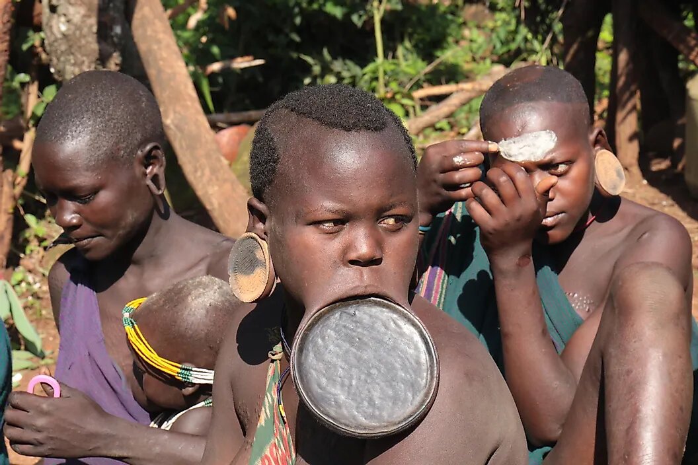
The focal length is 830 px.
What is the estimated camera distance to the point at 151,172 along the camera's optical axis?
2.84 metres

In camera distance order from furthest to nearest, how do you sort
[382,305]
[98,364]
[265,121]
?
[98,364]
[265,121]
[382,305]

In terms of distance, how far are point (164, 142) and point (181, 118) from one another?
175 centimetres

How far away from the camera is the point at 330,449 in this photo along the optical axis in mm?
1718

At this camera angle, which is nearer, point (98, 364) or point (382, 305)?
point (382, 305)

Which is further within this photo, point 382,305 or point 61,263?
point 61,263

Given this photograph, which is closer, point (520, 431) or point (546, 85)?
point (520, 431)

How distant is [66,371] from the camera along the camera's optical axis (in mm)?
2922

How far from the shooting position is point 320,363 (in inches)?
60.8

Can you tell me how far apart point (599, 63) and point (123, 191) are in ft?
25.5

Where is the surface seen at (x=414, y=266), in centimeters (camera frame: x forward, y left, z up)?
(167, -13, -7)

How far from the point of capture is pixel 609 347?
6.82 ft

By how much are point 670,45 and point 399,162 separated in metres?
6.08

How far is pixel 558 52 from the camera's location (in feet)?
27.9

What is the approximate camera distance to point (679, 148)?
6.68 metres

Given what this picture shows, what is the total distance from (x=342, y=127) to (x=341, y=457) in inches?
26.2

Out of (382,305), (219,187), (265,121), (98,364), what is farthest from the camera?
(219,187)

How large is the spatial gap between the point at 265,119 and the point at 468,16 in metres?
8.93

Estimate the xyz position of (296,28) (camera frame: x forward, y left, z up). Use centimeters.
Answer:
(832, 52, 203)

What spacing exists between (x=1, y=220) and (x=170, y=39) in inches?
61.0

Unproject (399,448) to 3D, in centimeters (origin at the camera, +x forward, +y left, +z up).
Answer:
(152, -9, -39)

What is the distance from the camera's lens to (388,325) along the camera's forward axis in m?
1.52

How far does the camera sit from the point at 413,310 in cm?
166
